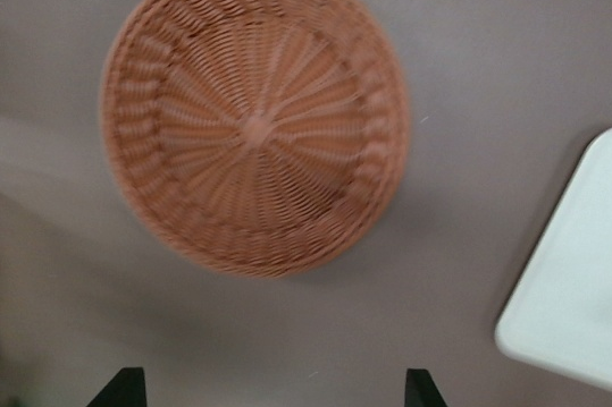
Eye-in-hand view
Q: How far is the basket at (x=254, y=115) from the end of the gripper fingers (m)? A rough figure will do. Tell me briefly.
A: 0.34 meters away.
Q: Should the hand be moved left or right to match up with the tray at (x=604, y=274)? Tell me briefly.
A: Right, I think.
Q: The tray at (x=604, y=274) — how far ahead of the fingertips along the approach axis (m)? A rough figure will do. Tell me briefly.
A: 0.30 meters along the approach axis.
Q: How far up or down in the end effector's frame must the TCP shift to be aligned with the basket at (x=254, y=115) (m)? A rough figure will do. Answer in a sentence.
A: It's 0.12 meters up in the gripper's frame.
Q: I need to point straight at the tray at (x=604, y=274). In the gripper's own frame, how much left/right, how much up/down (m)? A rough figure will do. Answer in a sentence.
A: It's 0.33 meters right and 0.04 meters down in the gripper's frame.
